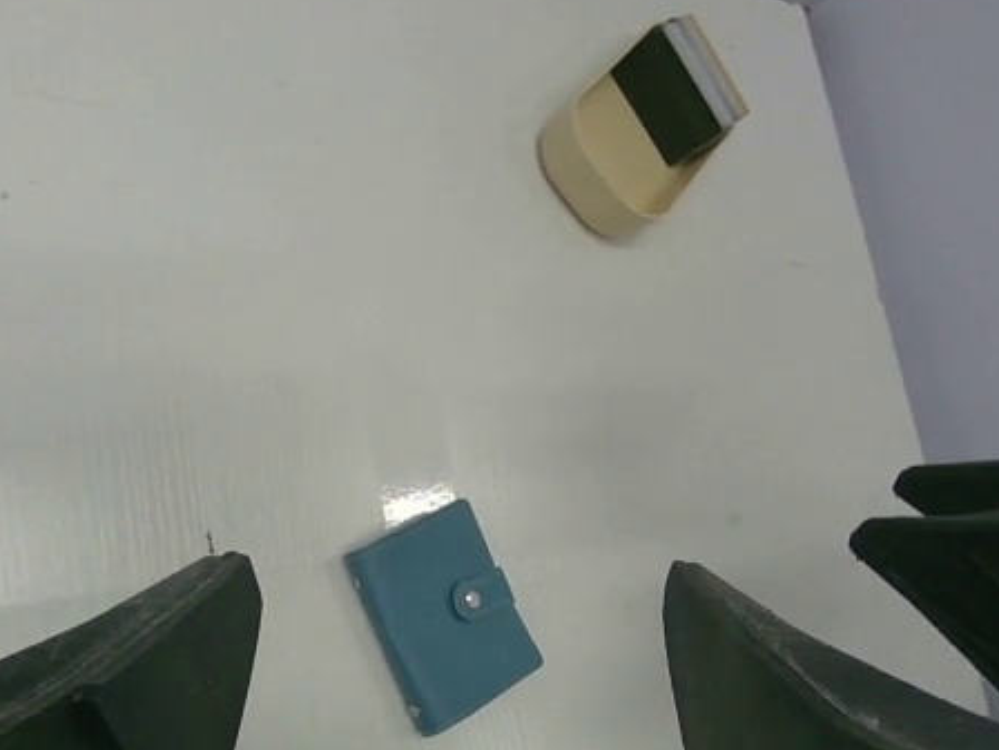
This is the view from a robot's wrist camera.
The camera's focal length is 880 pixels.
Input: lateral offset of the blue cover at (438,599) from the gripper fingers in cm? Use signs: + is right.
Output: -2.2
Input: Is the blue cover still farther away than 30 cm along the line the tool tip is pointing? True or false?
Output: false
